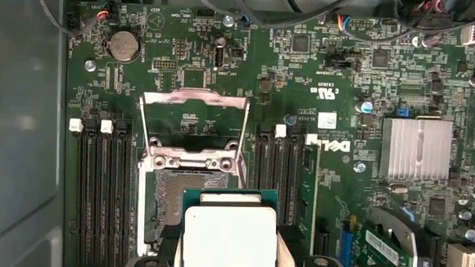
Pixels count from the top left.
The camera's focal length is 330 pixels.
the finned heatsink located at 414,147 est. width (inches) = 1.9
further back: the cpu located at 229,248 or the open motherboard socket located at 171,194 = open motherboard socket
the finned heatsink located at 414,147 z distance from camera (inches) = 8.9
